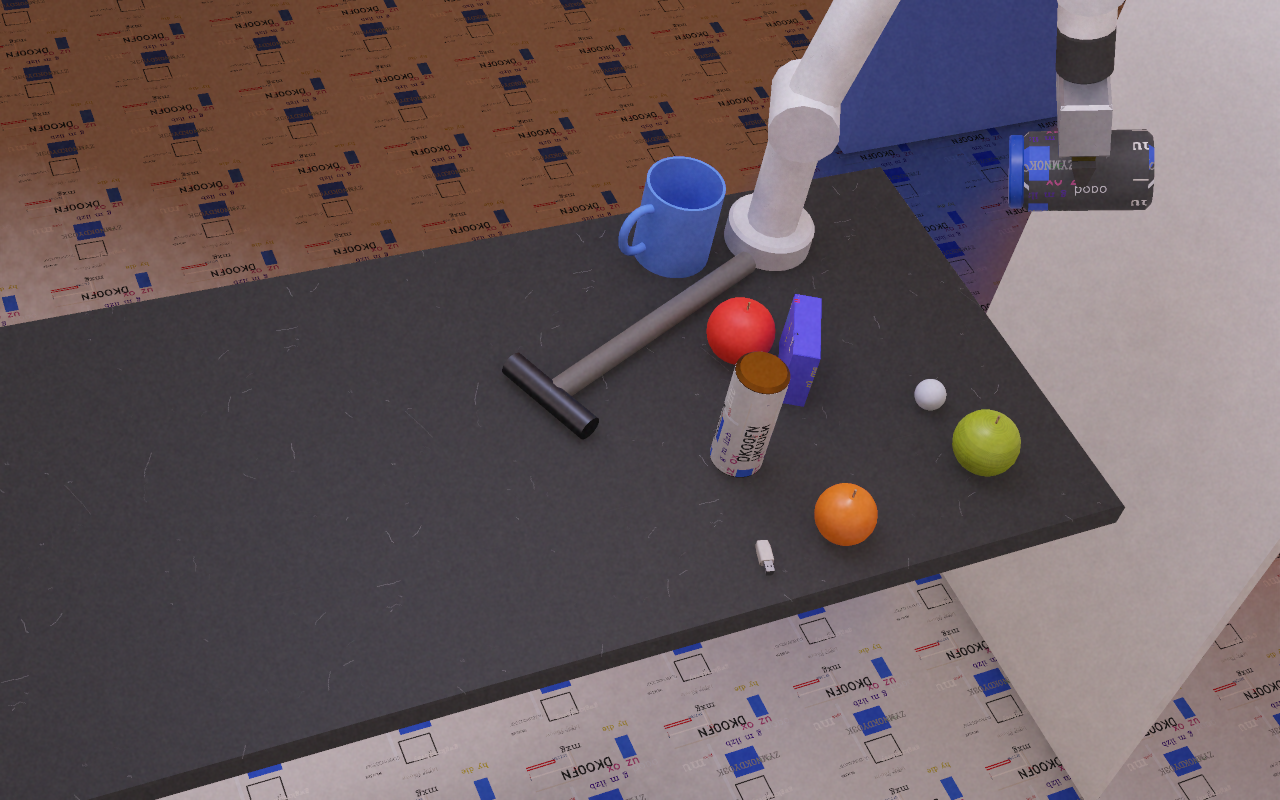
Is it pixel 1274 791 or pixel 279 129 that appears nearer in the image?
pixel 1274 791

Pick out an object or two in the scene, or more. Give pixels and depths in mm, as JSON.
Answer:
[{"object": "ball", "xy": [930, 394], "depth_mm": 1794}, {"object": "plug", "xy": [765, 556], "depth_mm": 1644}]

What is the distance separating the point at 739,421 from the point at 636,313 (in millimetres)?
240

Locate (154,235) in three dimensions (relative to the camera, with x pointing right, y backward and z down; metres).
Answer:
(-0.804, -2.886, -0.272)

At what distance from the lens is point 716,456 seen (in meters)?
1.71

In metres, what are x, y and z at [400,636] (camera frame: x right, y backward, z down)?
(-0.211, -1.534, 0.208)

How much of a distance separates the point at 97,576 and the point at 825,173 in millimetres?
2012

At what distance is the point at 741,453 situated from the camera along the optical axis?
1683mm

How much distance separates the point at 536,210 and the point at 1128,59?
1.27 metres

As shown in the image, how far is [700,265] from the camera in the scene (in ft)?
6.20

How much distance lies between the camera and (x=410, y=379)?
1731 mm

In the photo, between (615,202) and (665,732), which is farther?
(615,202)

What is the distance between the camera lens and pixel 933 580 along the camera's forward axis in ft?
8.78

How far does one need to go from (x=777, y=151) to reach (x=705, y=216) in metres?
0.10

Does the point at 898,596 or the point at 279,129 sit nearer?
the point at 898,596

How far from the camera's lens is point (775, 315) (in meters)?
1.87

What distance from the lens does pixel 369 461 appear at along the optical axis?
1.66m

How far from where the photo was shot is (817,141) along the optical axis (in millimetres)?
1782
